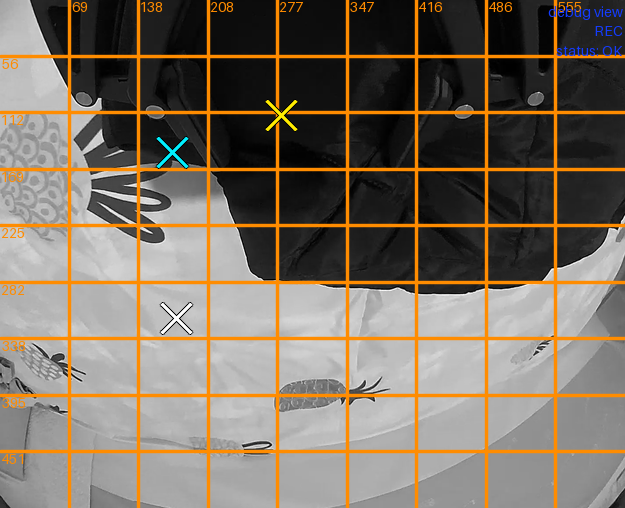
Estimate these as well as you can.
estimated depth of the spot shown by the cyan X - 4.5 inches
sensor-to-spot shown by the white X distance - 8.1 inches
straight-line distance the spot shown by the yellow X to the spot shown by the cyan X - 2.3 inches
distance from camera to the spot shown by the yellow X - 3.8 inches
